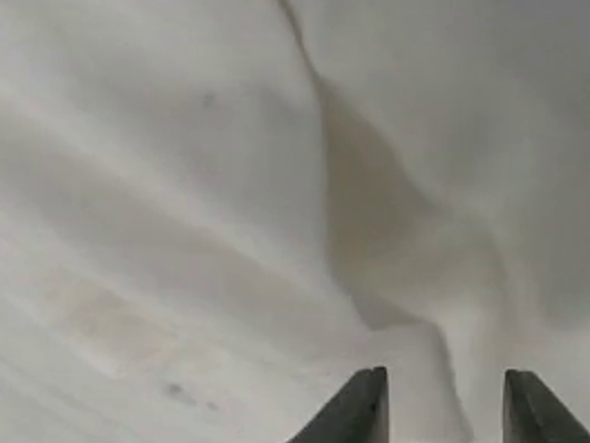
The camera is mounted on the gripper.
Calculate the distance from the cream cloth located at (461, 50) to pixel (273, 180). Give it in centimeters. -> about 5 cm
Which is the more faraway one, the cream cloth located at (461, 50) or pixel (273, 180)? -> pixel (273, 180)
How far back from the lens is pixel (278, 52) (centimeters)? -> about 16 cm
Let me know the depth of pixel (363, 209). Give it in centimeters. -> about 17 cm
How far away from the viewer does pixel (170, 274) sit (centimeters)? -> about 21 cm
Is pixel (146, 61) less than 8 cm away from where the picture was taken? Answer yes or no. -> no
